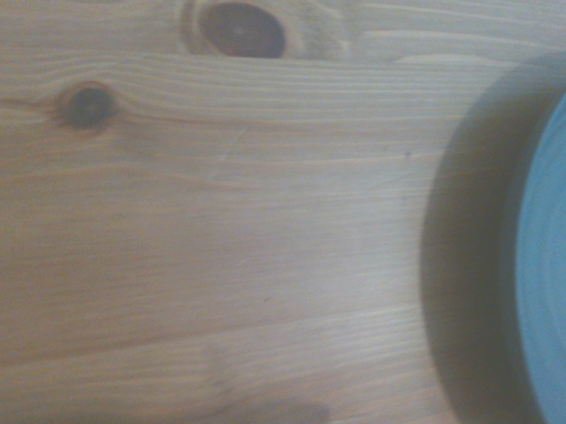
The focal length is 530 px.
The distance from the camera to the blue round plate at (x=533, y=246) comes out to 0.221m.
